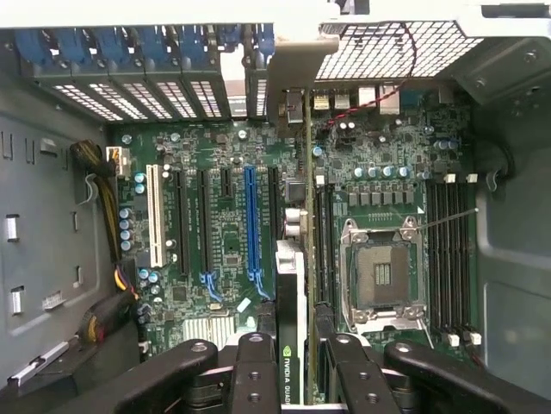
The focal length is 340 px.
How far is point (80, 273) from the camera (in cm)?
23.8
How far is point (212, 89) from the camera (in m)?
0.219
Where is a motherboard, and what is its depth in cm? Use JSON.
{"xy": [215, 258], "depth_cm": 29.8}
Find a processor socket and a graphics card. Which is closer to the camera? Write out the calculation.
Processor socket: pixel (380, 272), depth ~ 30.7 cm
Graphics card: pixel (291, 292), depth ~ 13.3 cm
Compare the depths: 13.3 < 30.7
Closer: graphics card
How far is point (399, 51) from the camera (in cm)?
22.0
